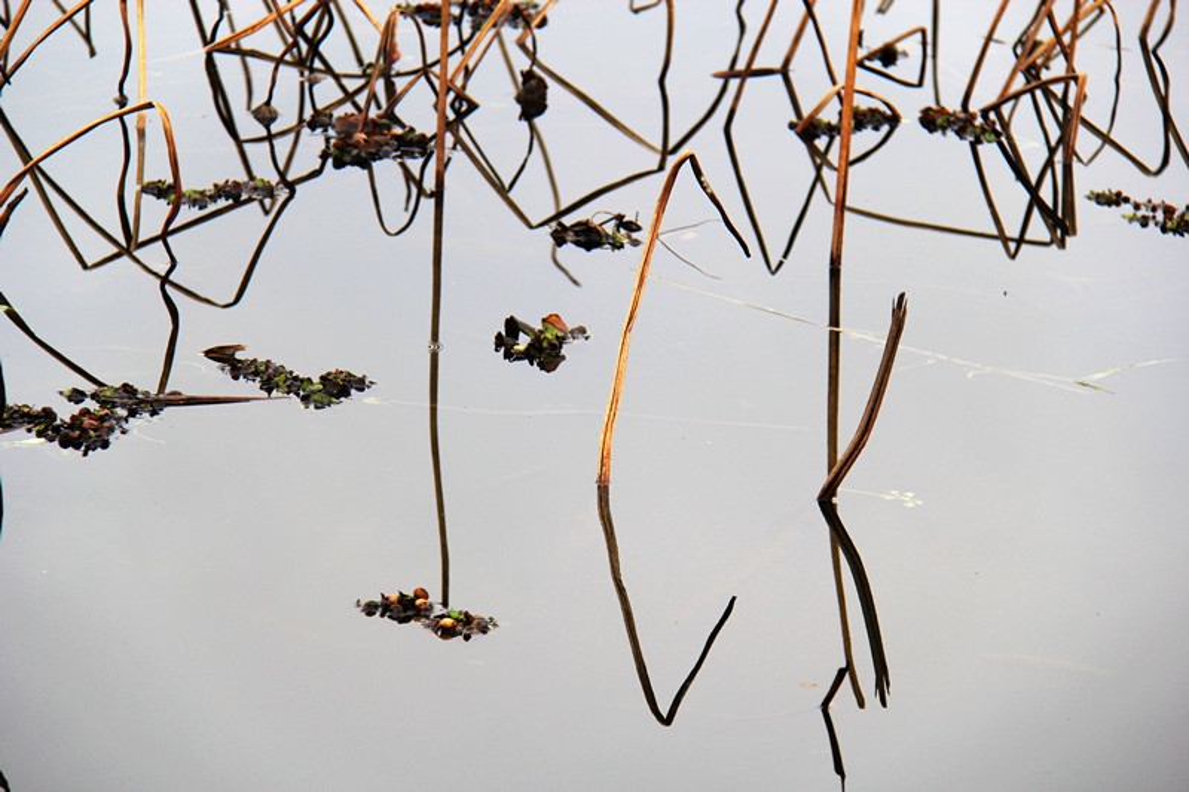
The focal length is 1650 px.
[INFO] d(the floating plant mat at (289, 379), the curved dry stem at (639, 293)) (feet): 1.1
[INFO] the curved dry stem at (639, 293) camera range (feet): 4.6
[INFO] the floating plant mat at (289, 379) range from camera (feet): 5.0
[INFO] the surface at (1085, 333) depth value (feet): 5.3
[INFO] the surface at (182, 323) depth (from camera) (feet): 5.3
